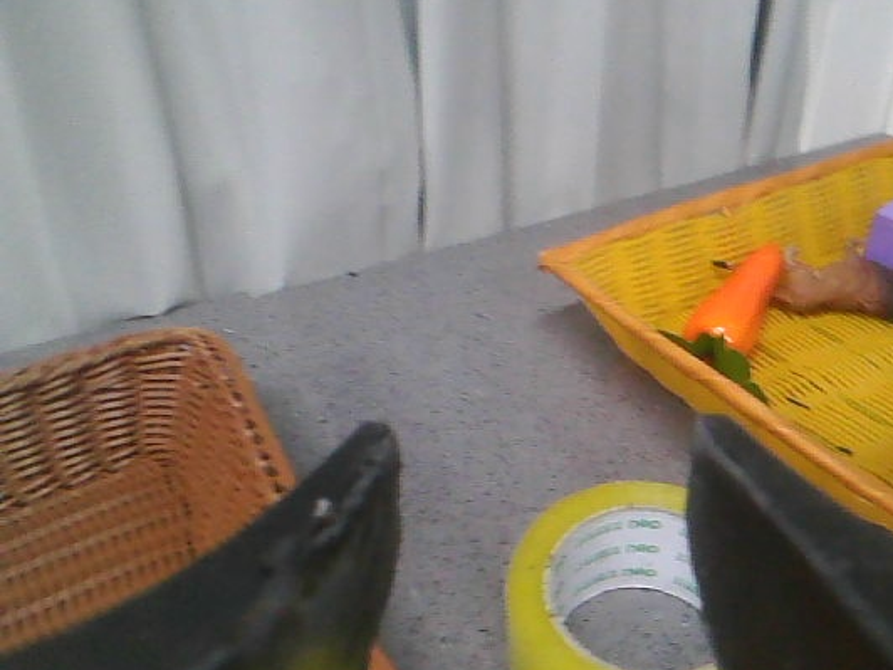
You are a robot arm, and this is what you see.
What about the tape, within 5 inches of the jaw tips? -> No.
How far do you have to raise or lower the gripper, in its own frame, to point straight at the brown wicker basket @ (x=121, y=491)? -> Down: 6.8 inches.
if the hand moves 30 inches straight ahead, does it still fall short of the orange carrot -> No.
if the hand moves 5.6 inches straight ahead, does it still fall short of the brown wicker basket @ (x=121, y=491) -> Yes.
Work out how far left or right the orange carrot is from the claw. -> Right: 4.8 inches.
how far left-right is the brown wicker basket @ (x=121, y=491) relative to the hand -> Left: 8.0 inches.
